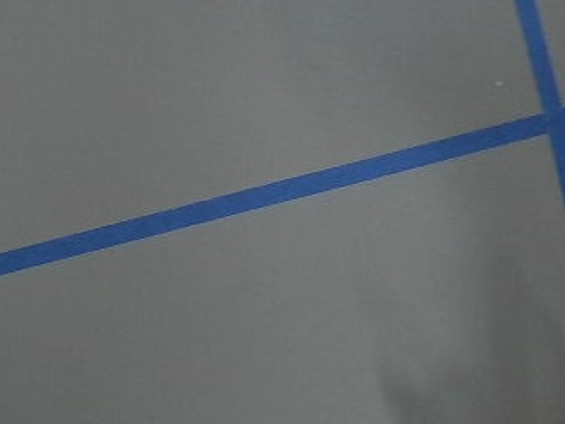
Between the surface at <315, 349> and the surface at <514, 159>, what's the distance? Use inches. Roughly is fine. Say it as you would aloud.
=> five inches
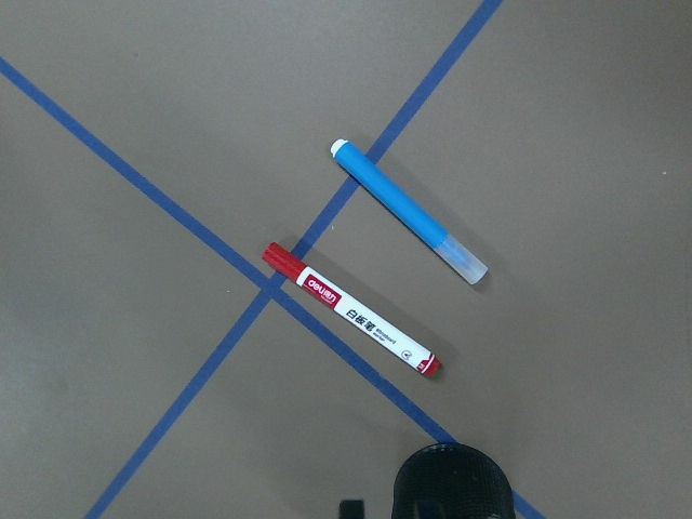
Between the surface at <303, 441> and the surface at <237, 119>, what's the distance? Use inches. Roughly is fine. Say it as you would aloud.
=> ten inches
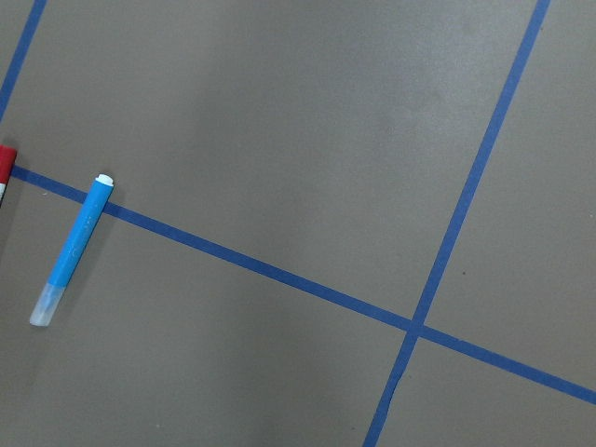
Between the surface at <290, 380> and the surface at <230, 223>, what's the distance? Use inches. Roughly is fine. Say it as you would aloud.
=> five inches
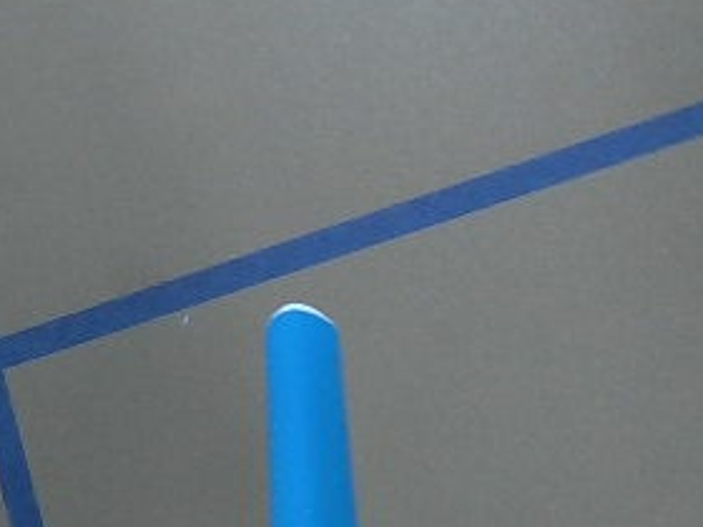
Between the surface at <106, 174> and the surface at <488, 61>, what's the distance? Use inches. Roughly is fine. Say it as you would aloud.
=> five inches
